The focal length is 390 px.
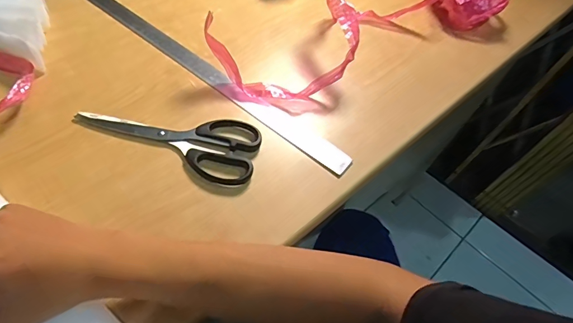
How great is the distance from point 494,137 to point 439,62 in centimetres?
80.4

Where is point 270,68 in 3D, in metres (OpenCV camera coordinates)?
(-0.024, -0.126, 0.532)

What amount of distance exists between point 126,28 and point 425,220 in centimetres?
115.8

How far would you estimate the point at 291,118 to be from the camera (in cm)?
46.8

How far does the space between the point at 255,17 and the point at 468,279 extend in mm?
1127

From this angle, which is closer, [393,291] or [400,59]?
[393,291]

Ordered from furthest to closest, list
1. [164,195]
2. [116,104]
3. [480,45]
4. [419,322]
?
1. [480,45]
2. [116,104]
3. [164,195]
4. [419,322]

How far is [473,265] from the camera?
133.3 cm

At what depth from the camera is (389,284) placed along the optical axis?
1.017ft

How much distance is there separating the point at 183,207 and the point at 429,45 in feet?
1.462

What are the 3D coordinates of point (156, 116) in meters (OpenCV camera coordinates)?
(-0.150, -0.052, 0.433)

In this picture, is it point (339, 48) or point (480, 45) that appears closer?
point (339, 48)

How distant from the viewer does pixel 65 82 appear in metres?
0.440

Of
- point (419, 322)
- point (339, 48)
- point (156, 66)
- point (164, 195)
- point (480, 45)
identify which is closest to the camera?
point (419, 322)

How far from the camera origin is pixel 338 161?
1.434ft

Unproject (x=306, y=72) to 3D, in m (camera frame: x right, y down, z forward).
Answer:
(0.024, -0.121, 0.536)

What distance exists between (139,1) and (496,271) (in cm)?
131.0

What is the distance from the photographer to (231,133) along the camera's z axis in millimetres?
424

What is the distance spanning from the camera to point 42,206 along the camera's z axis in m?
0.347

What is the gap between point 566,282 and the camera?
1.327m

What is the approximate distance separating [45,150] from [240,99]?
0.223 m

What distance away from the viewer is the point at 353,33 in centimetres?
48.3

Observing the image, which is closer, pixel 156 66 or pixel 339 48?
pixel 156 66
